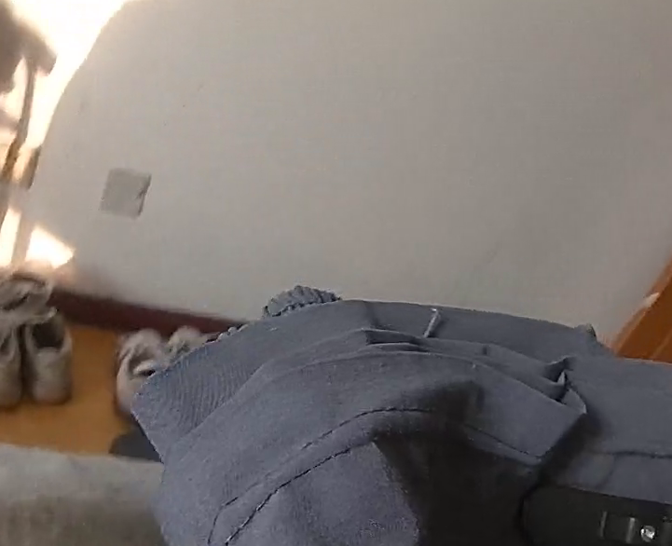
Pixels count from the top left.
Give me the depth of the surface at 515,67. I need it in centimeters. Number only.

122.7

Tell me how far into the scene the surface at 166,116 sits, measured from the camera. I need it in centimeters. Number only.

113.9

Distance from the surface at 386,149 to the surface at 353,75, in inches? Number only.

6.2

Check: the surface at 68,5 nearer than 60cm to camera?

no

